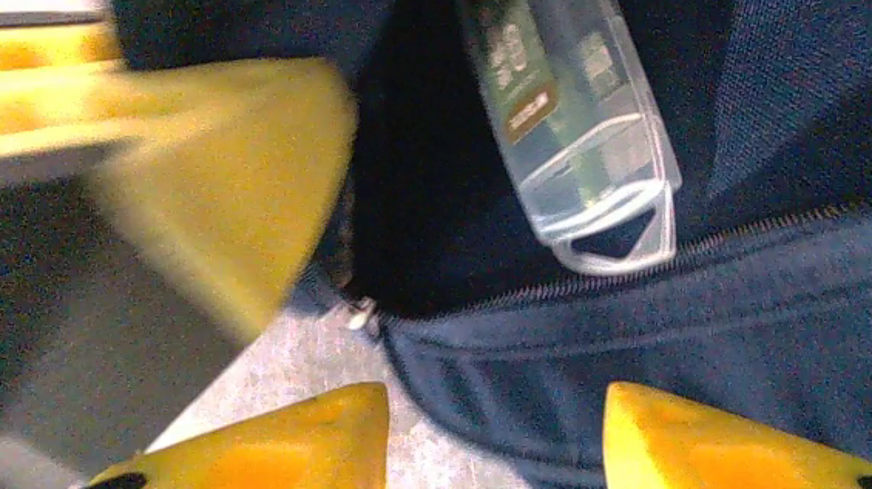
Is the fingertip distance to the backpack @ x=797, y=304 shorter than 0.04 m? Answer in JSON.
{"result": false}
